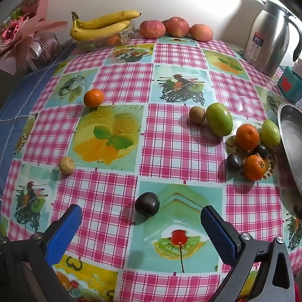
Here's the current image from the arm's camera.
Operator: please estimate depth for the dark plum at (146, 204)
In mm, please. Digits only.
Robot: 149
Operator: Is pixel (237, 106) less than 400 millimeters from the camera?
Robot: Yes.
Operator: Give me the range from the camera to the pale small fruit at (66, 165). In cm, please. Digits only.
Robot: 17.4
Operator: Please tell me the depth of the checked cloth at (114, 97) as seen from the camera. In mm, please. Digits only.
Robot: 242
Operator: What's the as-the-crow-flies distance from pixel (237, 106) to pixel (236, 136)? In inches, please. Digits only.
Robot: 3.1
